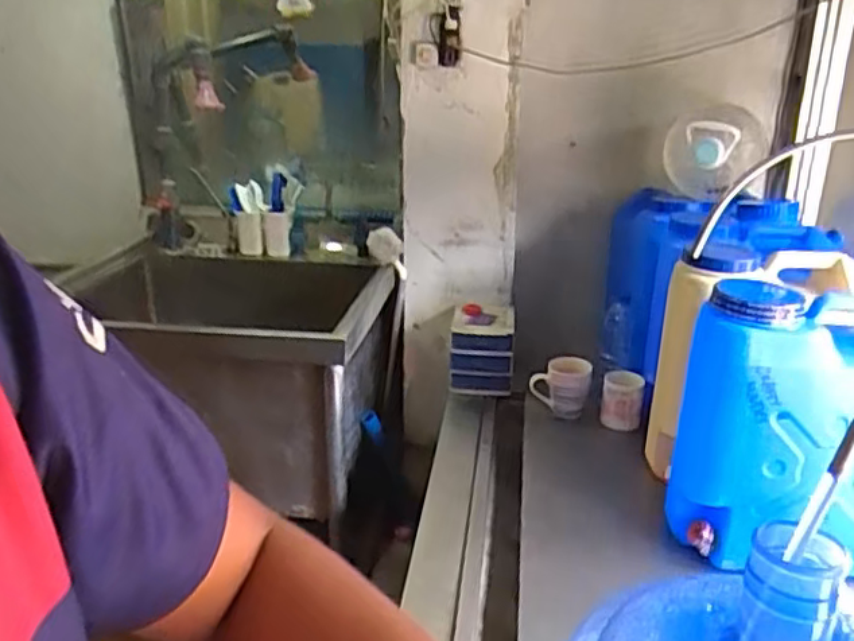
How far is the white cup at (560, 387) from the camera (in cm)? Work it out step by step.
Endpoints: (528, 387), (590, 387)
Real size ~ 12.7 cm
Size in pixels = 590 - 528 = 62 px
Focal length ~ 780 px
Depth = focal length * real size / size in pixels = 780 * 12.7 / 62 = 159.8 cm
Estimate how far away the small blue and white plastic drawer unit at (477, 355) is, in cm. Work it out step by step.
Endpoints: (481, 305), (481, 395)
Real size ~ 20.2 cm
Size in pixels = 395 - 305 = 90 px
Depth = focal length * real size / size in pixels = 780 * 20.2 / 90 = 175.1 cm
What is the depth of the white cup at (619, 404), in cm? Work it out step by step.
Endpoints: (622, 369), (622, 431)
Real size ~ 12.6 cm
Size in pixels = 431 - 369 = 62 px
Depth = focal length * real size / size in pixels = 780 * 12.6 / 62 = 158.5 cm
